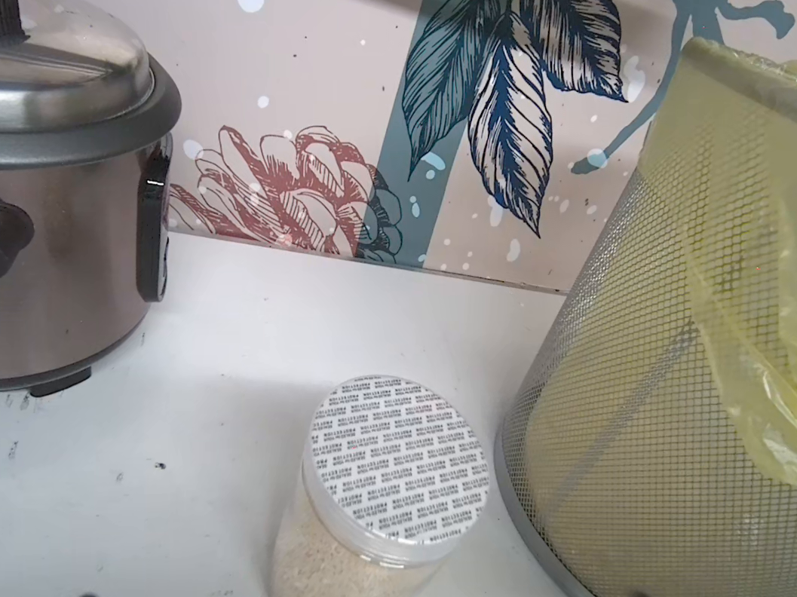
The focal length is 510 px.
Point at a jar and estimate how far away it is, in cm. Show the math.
Position in the image: (393, 482)
Endpoints: (301, 466), (436, 570)
Size in the image = √((436 − 301)² + (570 − 466)²) = 170 px
Actual size ≈ 6.9 cm
Distance = focal length × actual size ÷ size in the image = 510 × 6.9 ÷ 170 = 20.7 cm
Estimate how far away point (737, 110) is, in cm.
20.8
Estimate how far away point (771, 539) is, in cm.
24.0
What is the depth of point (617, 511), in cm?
29.4
